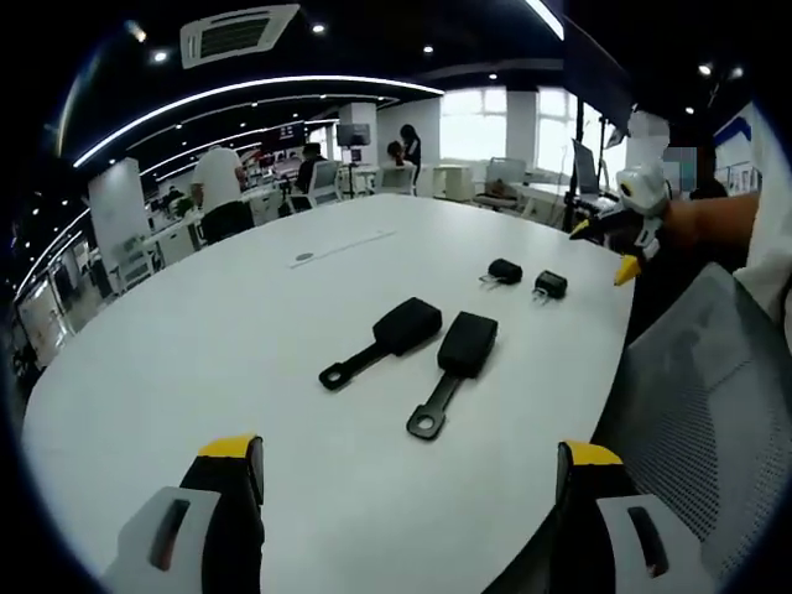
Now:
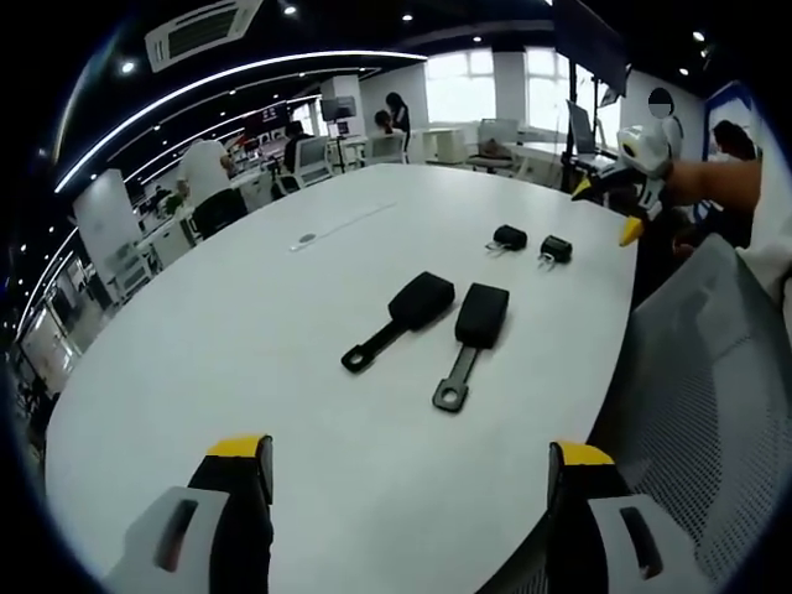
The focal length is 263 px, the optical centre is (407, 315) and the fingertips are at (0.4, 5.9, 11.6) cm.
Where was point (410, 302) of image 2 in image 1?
[394, 326]
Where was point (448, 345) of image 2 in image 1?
[430, 372]
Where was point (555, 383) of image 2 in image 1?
[540, 416]
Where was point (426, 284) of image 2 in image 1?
[413, 309]
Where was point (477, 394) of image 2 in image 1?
[454, 422]
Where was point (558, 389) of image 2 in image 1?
[544, 422]
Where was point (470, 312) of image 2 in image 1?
[455, 340]
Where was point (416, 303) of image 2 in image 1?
[401, 328]
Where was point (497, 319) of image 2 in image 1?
[483, 348]
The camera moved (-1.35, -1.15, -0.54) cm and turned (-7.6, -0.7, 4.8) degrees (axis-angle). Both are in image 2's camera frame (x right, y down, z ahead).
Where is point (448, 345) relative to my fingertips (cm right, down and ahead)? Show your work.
In image 1: (430, 372)
Lens distortion: small
Corrected for the turn = (430, 372) rotated by (7.6, 0.7, -4.8) degrees = (436, 334)
Parallax in x = 436 - 448 = -12 px
Pixels from centre = 436 - 407 = 29 px
Depth = (focal length × move right - pixels from centre × move ahead) / parallax = (263 × (-1.35) - 29 × (-0.54)) / (-12) = (-355.05 - (-15.66)) / (-12) = -339.39 / (-12) = 28.3 cm
Right of the camera = (x - centre x) × depth / focal length = (448 - 407) × 28.3 / 263 = 4.4 cm
Down from the camera = (y - centre y) × depth / focal length = (345 - 315) × 28.3 / 263 = 3.2 cm
From the fingertips = (right, down, depth) - fingertips = (4.4, 3.2, 28.3) - (0.4, 5.9, 11.6) = (4.0, -2.7, 16.7) cm
Between the fingers? no
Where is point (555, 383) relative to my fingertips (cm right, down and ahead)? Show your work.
In image 1: (540, 416)
Lens distortion: too large to triangulate
Depth ≈ 22.9 cm
Right of the camera ≈ 14.8 cm
Down from the camera ≈ 6.7 cm
From the fingertips = (right, down, depth) - fingertips = (14.8, 6.7, 22.9) - (0.4, 5.9, 11.6) = (14.4, 0.8, 11.3) cm
Between the fingers? no
